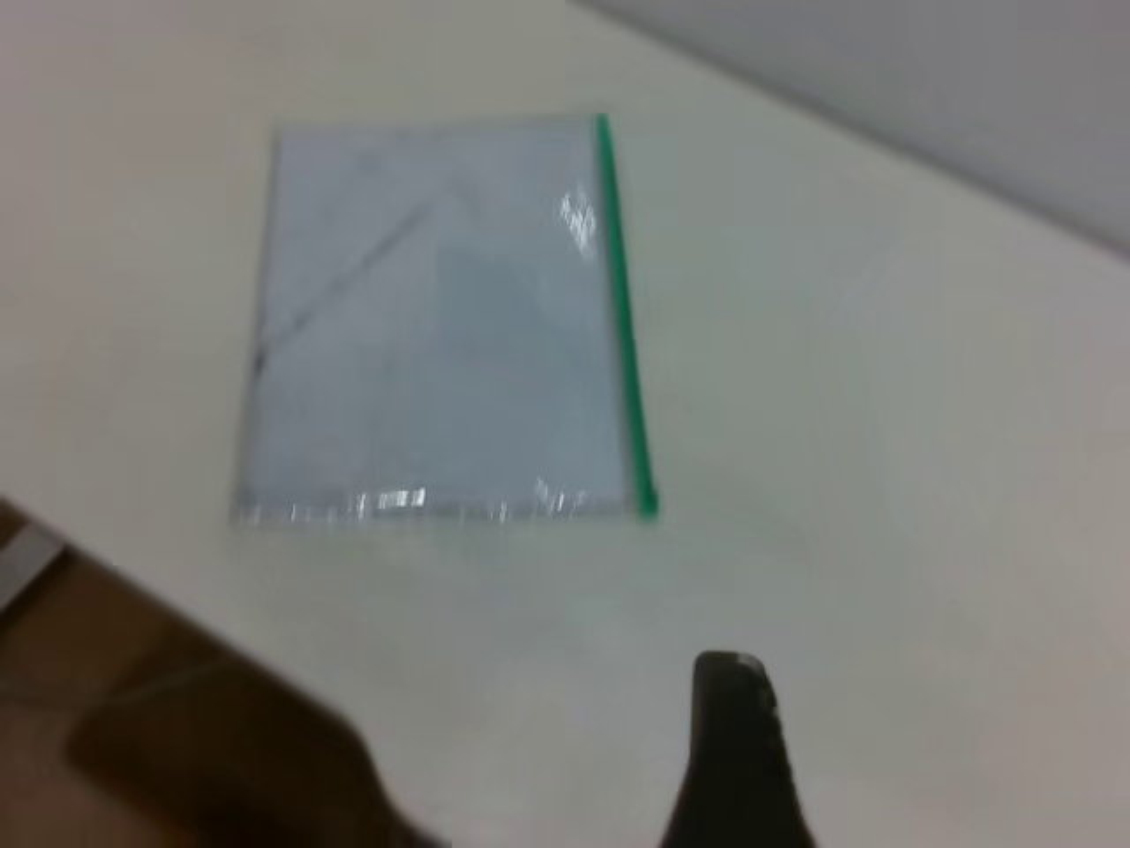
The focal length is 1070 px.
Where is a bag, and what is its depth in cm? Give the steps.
Pixel: (444, 318)
Edge pixels: (256, 325), (630, 316)
Size in the image = √((630 − 256)² + (325 − 316)²) = 374 px
Physical size ≈ 23.4 cm
Distance from the camera = focal length × physical size / size in the image = 1070 × 23.4 / 374 = 66.9 cm
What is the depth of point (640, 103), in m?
0.801
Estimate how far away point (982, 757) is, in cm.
55.9
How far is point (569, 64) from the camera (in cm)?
81.4
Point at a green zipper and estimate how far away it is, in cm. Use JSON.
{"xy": [622, 318], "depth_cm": 69.1}
